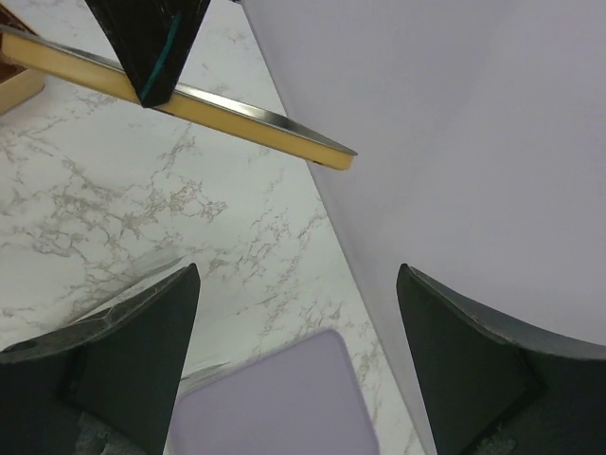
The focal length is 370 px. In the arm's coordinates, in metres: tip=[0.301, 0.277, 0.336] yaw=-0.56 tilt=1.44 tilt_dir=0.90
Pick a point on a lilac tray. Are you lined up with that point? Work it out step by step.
Lilac tray: pixel (275, 409)
Where the gripper would land if lowered straight down: (80, 378)
Error right in the image ≈ 0.237 m
Error up in the image ≈ -0.014 m
Image right, in the arm's axes = (cos(yaw), sin(yaw)) = (cos(-0.56), sin(-0.56)) = (0.847, -0.531)
Image up, in the arm's axes = (-sin(yaw), cos(yaw)) = (0.531, 0.847)
Move = error right × image right + error up × image up = 0.237 × (0.847, -0.531) + (-0.014) × (0.531, 0.847) = (0.193, -0.138) m
Target = tip + move = (0.301, 0.277) + (0.193, -0.138) = (0.494, 0.139) m
Distance to move = √(0.193² + (-0.138)²) = 0.237 m
Lined up (within 0.02 m)? 0.237 ≥ 0.02, so no
